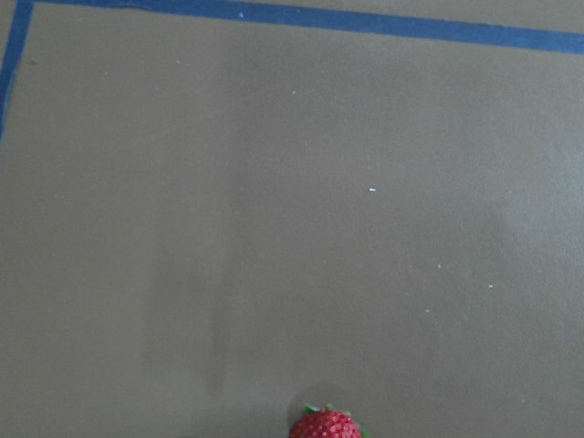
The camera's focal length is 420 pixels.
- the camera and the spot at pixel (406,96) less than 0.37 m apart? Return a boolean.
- true
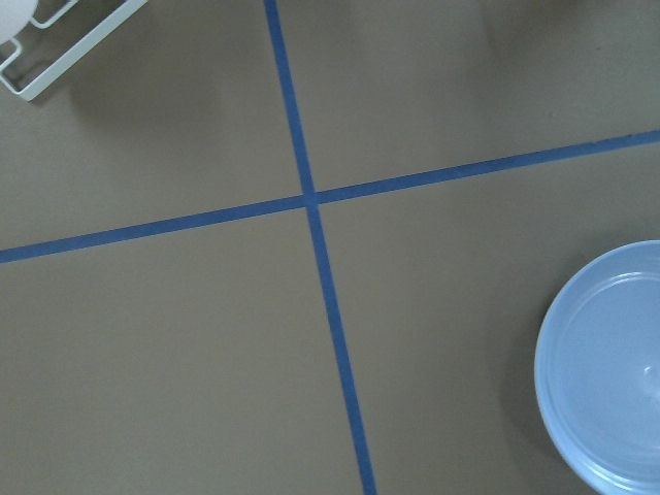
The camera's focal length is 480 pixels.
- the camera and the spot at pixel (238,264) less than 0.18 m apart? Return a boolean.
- false
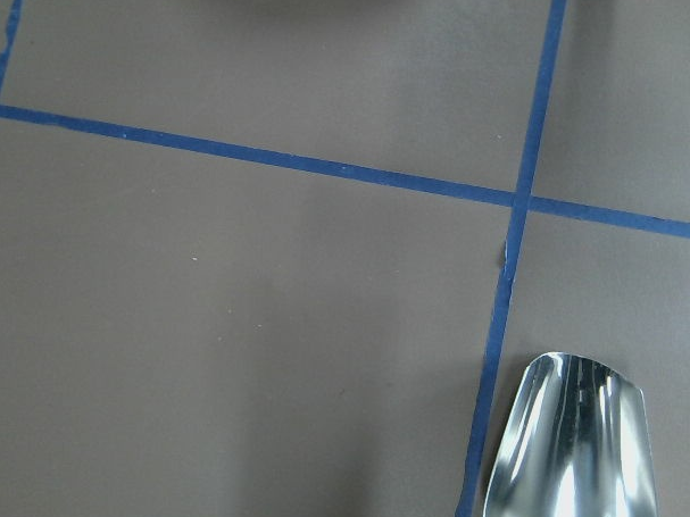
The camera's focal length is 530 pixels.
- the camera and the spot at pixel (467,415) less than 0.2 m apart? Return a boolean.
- false
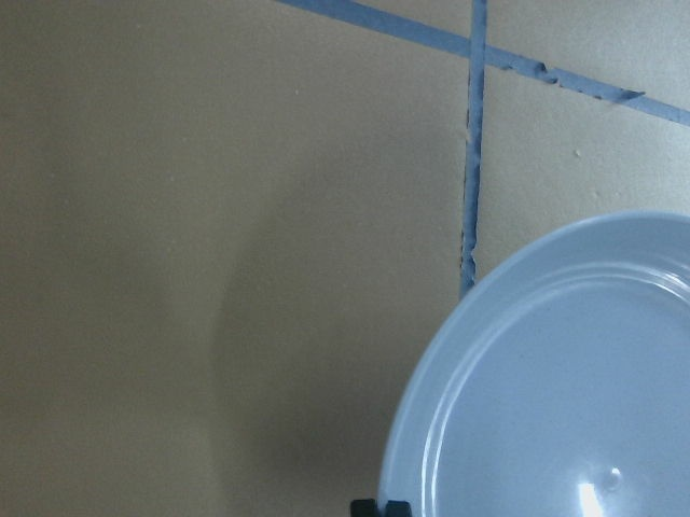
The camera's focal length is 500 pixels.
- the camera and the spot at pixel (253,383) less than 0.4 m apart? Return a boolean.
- true
